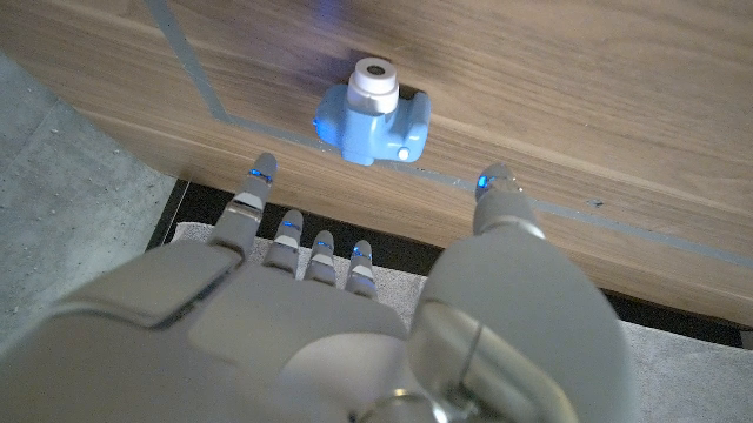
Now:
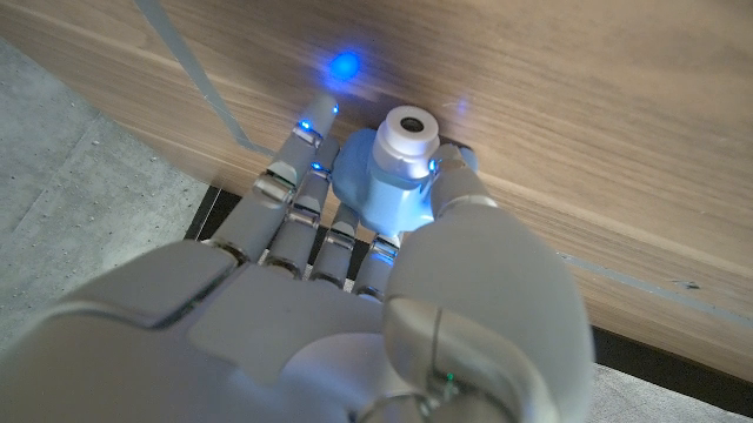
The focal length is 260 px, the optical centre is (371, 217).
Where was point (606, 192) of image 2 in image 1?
[522, 117]
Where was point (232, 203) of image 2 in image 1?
[206, 196]
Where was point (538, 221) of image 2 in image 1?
[481, 159]
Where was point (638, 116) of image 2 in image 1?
[527, 43]
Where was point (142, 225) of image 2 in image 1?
[107, 220]
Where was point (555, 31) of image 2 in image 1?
out of view
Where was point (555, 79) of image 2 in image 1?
[470, 16]
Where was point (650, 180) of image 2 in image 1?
[547, 100]
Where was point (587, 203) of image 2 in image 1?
[512, 132]
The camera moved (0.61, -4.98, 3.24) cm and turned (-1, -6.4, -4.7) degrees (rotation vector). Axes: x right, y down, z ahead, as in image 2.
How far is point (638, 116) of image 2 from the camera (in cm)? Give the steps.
In image 1: (527, 43)
Lens distortion: small, but non-square pixels can throw off triangulation
Depth ≈ 10.6 cm
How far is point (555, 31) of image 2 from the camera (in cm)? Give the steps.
In image 1: out of view, so can't triangulate
Depth ≈ 8.9 cm
